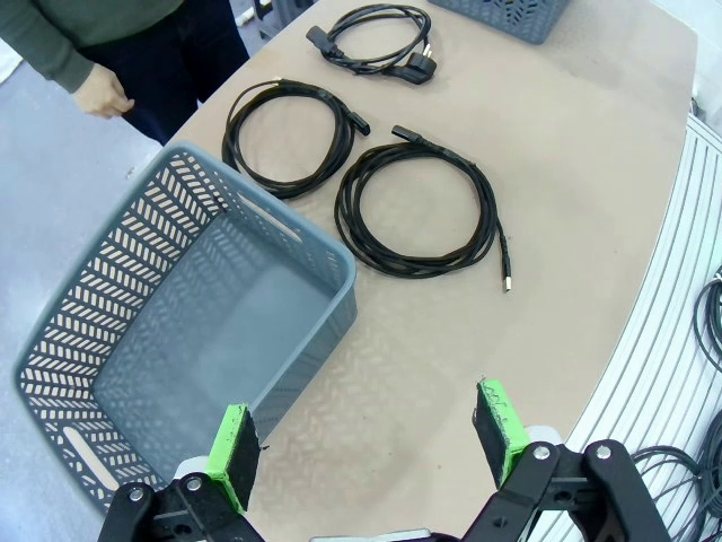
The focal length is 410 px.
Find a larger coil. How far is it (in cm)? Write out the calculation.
Position in the image: (417, 209)
Edges: (337, 193), (496, 214)
Size in pixels = √((496 − 337)² + (214 − 193)²) = 160 px
True size ≈ 17.0 cm
Depth = focal length × true size / size in pixels = 410 × 17.0 / 160 = 43.6 cm
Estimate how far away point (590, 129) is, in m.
0.444
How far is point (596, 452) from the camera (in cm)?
8.8
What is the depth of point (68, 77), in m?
0.503
